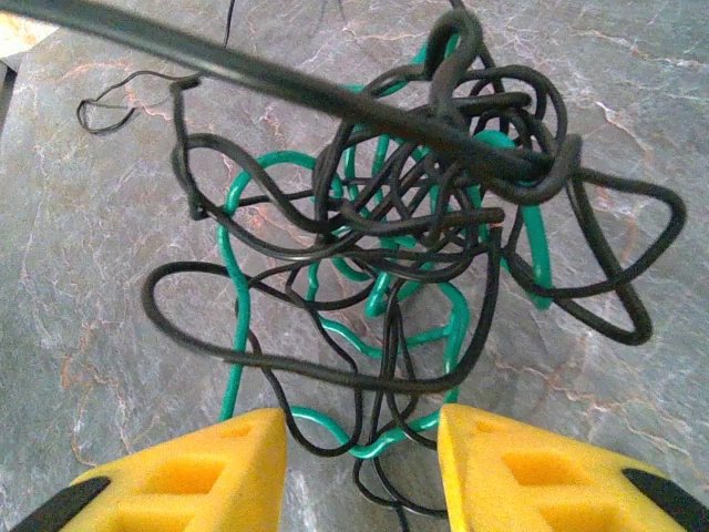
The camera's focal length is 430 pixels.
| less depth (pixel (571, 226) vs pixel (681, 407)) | pixel (681, 407) |
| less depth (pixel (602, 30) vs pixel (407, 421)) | pixel (407, 421) |
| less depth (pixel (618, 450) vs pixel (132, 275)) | pixel (618, 450) |
